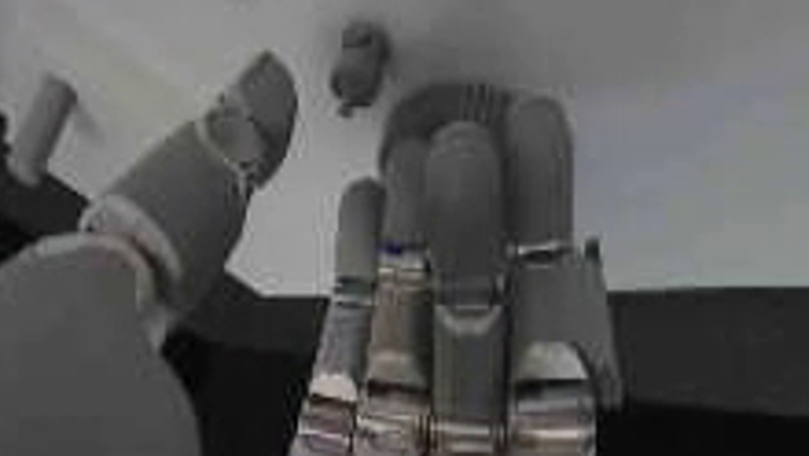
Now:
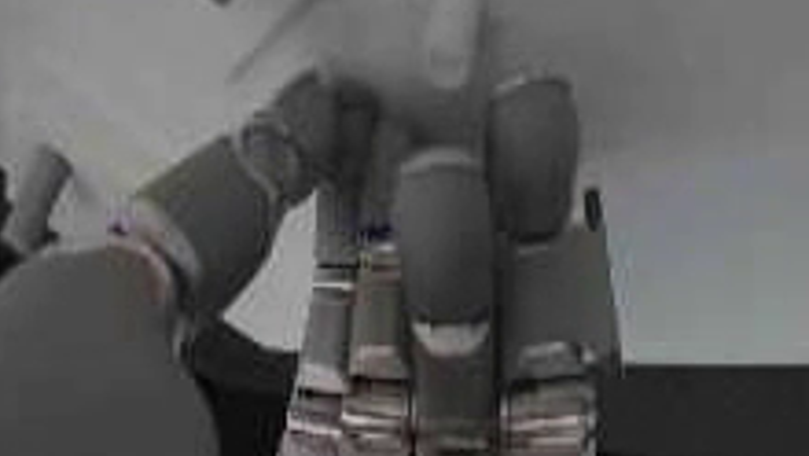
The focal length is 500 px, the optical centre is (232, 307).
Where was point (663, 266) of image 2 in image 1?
[665, 182]
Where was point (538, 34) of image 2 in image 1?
out of view
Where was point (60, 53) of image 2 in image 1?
out of view
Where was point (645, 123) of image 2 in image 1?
[646, 27]
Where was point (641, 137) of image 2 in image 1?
[642, 43]
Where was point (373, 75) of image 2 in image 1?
out of view
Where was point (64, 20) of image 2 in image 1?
out of view
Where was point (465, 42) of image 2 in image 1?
out of view
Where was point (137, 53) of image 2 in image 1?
out of view
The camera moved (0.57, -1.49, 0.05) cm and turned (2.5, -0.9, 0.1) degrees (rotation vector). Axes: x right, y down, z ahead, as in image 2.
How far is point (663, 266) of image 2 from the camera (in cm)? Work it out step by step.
Same point in image 1: (665, 182)
Lens distortion: too large to triangulate
Depth ≈ 10.9 cm
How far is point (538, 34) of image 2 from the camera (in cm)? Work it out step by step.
Same point in image 1: out of view, so can't triangulate
Depth ≈ 8.0 cm
